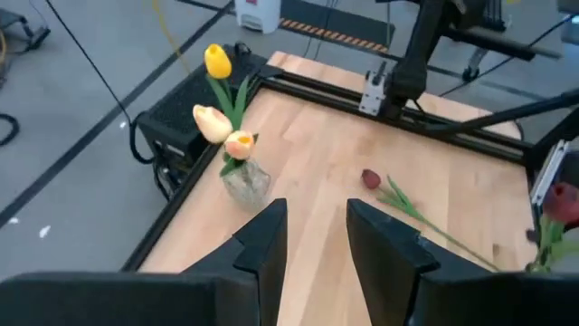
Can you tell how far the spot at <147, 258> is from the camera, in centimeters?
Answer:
around 53.6 cm
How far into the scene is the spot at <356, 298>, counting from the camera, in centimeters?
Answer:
around 52.4 cm
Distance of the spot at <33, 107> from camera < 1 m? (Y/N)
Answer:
N
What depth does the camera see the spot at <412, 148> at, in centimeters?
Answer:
around 75.5 cm
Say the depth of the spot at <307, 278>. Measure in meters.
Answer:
around 0.540 m
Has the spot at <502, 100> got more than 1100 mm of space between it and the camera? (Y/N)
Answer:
Y
